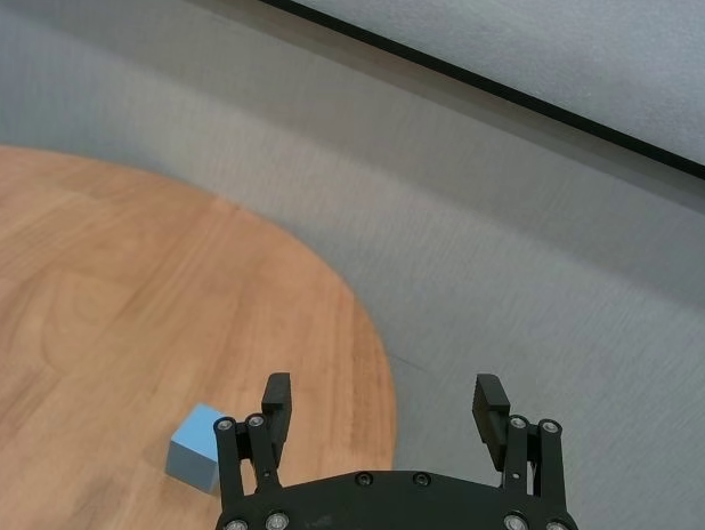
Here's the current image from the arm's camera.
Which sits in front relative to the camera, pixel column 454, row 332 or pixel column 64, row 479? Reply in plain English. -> Pretty sure it's pixel column 64, row 479.
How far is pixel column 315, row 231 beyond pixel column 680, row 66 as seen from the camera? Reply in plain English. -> Close to 17.8 cm.
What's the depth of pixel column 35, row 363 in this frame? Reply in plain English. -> 29.2 cm from the camera.
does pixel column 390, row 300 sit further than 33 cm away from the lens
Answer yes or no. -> Yes.
